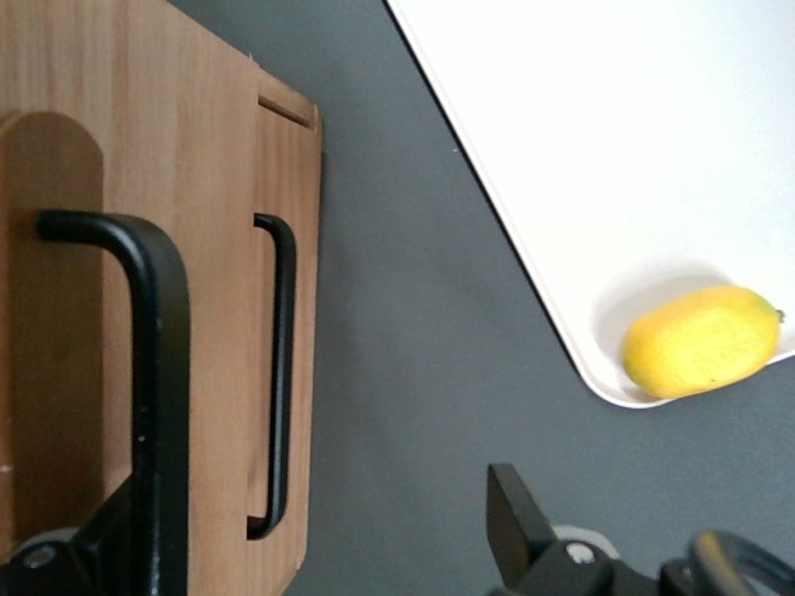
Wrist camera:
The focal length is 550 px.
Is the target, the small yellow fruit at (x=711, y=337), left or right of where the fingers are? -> Right
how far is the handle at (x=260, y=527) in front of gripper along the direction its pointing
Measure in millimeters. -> Roughly 115 millimeters
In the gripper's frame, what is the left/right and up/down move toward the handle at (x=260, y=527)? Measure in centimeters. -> 4.1 centimeters left / 8.6 centimeters down
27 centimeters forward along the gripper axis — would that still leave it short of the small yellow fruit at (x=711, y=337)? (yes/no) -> No
